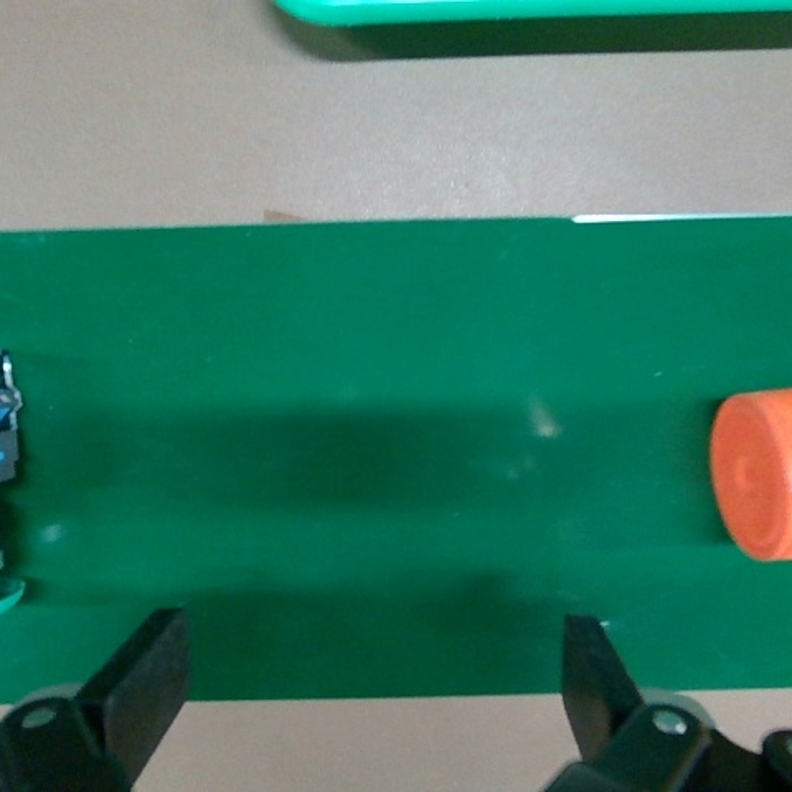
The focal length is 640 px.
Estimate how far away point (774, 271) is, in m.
0.185
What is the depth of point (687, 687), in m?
0.201
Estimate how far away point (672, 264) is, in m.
0.185
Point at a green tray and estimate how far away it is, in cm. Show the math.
Pixel: (388, 446)
Edges: (414, 223), (423, 693)
Span in the image = √((423 − 414)² + (693 − 223)²) = 470 px
True span ≈ 14.5 cm
Depth = focal length × true span / span in the image = 640 × 14.5 / 470 = 19.7 cm
